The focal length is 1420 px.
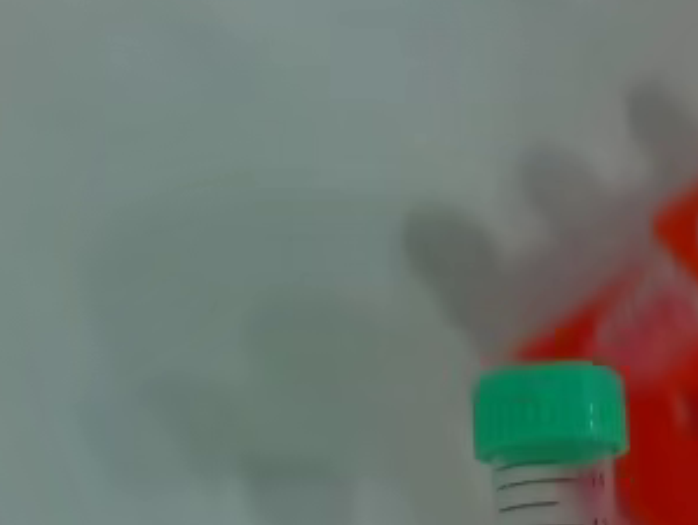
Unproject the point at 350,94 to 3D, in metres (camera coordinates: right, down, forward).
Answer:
(0.000, -0.035, 0.304)

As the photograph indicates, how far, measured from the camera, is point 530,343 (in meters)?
0.29

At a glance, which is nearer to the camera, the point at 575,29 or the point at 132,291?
the point at 132,291

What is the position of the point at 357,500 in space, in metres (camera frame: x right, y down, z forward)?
(0.002, 0.042, 0.253)

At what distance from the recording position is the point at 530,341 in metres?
0.29

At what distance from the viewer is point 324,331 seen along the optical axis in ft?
0.88

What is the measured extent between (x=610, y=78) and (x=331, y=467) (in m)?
0.13

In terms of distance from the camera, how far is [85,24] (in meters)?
0.28

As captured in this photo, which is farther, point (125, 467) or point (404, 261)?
point (404, 261)

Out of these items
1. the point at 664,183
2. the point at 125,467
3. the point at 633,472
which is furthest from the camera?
the point at 664,183

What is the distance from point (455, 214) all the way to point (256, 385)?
0.07m

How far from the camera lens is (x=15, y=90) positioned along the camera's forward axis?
0.881 feet

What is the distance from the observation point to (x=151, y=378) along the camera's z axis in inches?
9.77

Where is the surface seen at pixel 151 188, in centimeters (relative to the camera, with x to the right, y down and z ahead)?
(-3.7, -1.4, 27.0)

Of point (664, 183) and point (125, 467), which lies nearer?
point (125, 467)

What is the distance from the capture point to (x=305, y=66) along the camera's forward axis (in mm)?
303

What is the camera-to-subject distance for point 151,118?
27.9 cm

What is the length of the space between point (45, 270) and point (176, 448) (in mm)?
40

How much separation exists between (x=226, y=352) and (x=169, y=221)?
0.094 feet

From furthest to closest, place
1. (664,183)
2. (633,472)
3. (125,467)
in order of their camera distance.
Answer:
(664,183)
(633,472)
(125,467)

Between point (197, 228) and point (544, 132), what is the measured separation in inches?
3.61

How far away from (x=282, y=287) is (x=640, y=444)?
0.07 meters

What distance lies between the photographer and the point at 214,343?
25.7 cm
